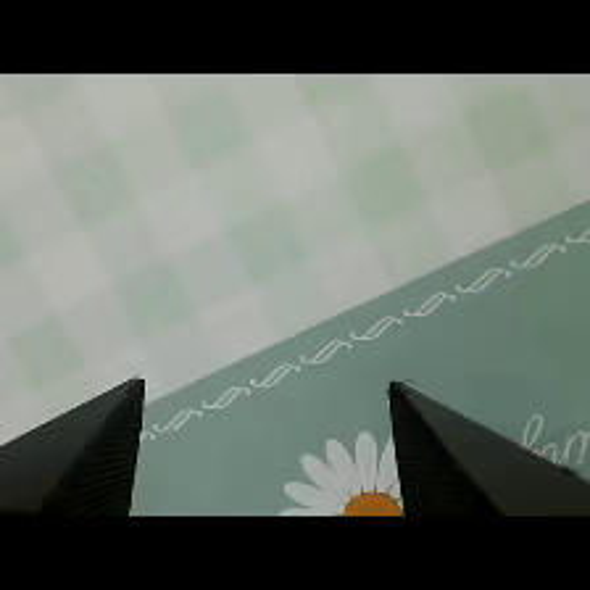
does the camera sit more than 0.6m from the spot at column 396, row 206 Nope.
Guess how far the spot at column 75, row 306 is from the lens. Approximately 0.398m.
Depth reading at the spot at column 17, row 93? Approximately 0.382m.
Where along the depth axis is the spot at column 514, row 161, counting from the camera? Approximately 0.376m.
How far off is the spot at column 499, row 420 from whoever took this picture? Approximately 0.395m.
